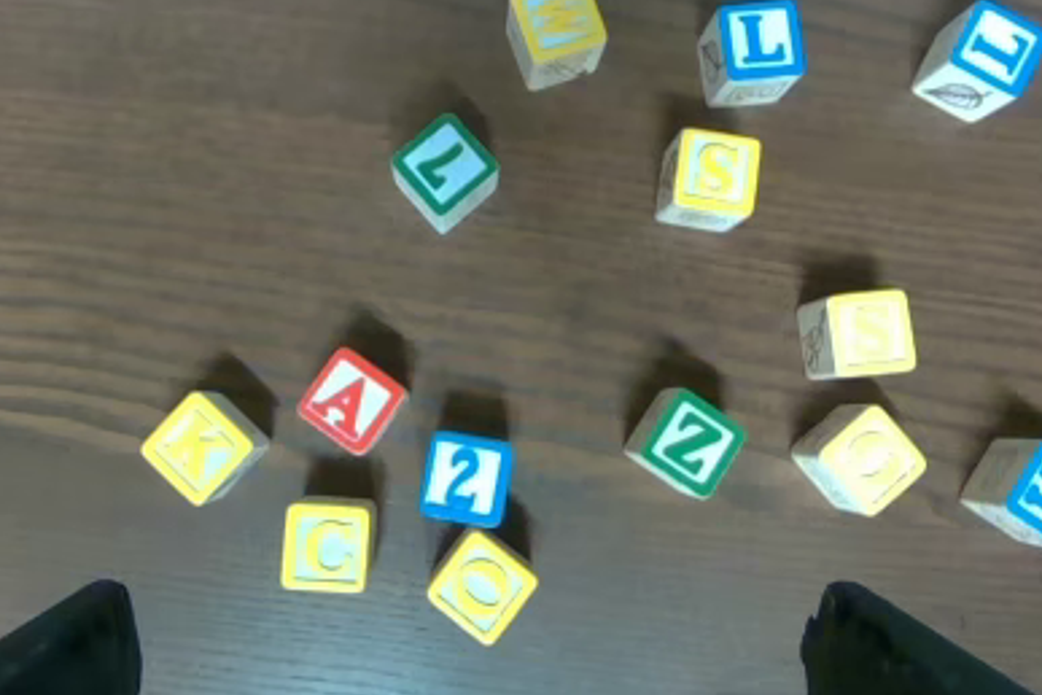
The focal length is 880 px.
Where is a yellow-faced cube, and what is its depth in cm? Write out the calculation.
Position in the image: (485, 580)
Opposite edges: (453, 621), (510, 549)
Apparent span = √((510 - 453)² + (621 - 549)²) = 92 px
Physical span ≈ 3.2 cm
Depth = focal length × physical span / apparent span = 880 × 3.2 / 92 = 30.6 cm
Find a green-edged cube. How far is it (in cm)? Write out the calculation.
Position in the image: (442, 165)
Opposite edges: (415, 137), (475, 207)
Apparent span = √((475 - 415)² + (207 - 137)²) = 92 px
Physical span ≈ 3.4 cm
Depth = focal length × physical span / apparent span = 880 × 3.4 / 92 = 32.5 cm
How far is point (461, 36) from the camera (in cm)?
36.2
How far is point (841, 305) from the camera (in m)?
0.32
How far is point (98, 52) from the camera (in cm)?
36.0
